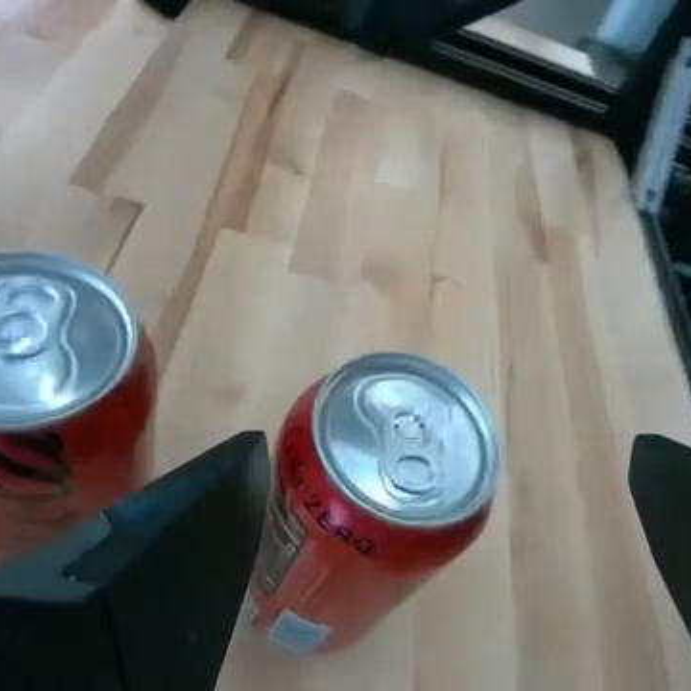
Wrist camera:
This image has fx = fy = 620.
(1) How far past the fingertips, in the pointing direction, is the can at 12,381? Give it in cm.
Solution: Around 3.4 cm.
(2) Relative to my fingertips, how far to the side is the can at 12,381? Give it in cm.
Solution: 9.8 cm left.
